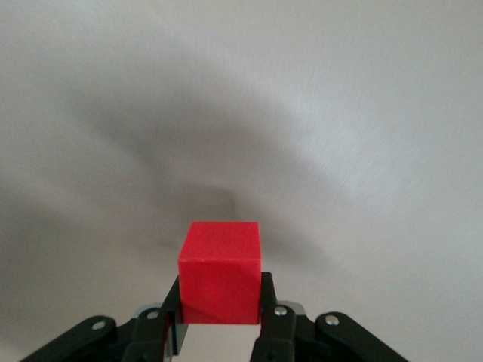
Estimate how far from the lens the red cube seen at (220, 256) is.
12.1 cm

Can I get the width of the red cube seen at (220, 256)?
3.4 cm

